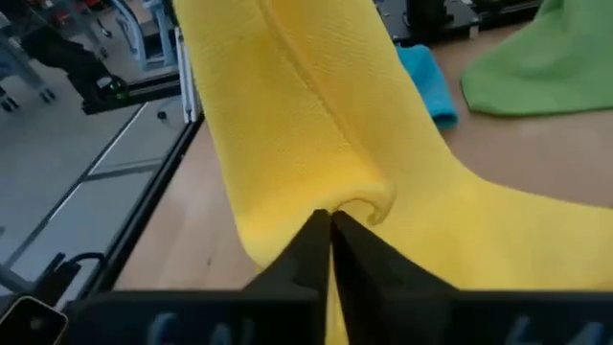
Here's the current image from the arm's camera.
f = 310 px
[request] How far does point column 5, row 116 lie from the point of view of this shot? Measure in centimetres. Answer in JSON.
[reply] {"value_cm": 351}
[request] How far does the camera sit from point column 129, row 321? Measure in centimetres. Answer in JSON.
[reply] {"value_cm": 4}
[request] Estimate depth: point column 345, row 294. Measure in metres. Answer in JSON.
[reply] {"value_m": 0.08}
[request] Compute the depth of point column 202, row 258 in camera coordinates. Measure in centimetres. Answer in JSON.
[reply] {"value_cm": 27}
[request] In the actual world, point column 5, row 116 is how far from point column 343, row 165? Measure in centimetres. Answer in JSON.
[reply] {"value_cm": 487}
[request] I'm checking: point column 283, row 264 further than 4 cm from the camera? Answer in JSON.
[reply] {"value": true}
